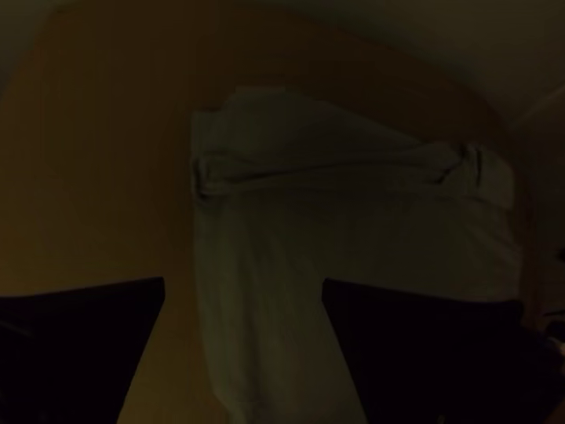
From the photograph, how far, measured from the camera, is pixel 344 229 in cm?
27.2

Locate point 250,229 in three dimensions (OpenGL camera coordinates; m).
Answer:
(-0.028, -0.016, -0.238)

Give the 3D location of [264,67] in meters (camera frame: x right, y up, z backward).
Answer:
(-0.017, 0.183, -0.308)

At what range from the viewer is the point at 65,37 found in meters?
0.224

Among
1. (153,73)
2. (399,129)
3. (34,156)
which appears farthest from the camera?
(399,129)

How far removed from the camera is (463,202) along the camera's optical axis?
37.7 centimetres

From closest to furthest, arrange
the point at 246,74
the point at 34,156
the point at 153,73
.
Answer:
the point at 34,156 < the point at 153,73 < the point at 246,74

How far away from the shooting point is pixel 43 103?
19.5 centimetres

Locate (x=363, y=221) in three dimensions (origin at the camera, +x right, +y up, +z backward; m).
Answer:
(0.088, -0.009, -0.284)

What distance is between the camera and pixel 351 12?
1.365ft

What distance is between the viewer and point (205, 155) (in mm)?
242

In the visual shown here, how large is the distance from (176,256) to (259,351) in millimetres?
108

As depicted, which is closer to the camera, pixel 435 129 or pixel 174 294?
pixel 174 294

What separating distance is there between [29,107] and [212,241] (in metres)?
0.267

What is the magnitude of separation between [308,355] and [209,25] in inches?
16.53

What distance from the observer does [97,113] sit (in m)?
0.217

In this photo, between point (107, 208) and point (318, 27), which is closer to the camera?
point (107, 208)

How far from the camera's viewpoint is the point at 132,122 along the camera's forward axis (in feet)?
0.751

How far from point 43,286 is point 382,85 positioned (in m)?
0.514

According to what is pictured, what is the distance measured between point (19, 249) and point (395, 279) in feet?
1.272

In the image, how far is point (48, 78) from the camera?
0.203 metres

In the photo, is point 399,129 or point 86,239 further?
point 399,129

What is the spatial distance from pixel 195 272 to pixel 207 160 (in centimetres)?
10.3
